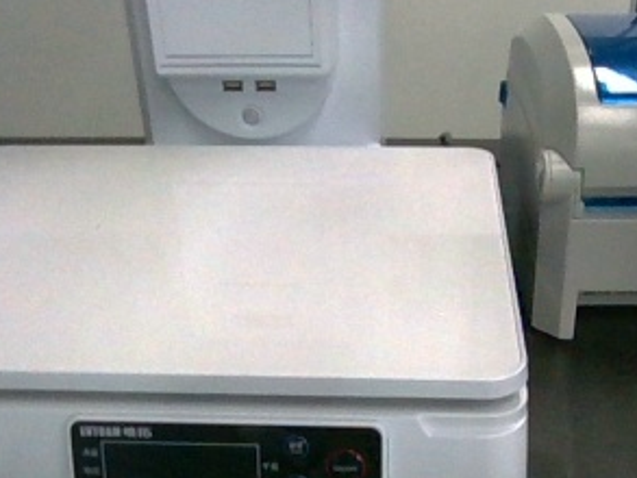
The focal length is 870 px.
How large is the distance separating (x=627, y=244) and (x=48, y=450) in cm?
32.9

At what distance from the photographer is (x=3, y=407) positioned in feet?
1.24

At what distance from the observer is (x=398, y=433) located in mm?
358

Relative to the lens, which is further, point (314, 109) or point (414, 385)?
point (314, 109)

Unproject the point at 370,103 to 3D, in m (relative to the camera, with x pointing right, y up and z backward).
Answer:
(0.041, 0.101, -0.675)

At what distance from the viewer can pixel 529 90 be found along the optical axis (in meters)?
0.56

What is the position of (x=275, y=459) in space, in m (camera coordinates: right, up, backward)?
(-0.018, -0.093, -0.363)

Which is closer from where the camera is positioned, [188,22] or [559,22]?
[559,22]

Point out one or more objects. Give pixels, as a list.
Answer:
- scale (148,274)

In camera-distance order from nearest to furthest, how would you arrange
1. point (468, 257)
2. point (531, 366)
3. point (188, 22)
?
point (468, 257), point (531, 366), point (188, 22)

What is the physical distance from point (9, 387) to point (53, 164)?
262 millimetres

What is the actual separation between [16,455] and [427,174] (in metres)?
0.30

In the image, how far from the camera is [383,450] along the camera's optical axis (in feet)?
1.18

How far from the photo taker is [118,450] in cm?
37.1

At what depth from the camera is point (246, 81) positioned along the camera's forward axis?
26.08 inches

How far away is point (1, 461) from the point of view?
385mm

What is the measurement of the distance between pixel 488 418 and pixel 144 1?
40.4 cm

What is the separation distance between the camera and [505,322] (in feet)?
1.28
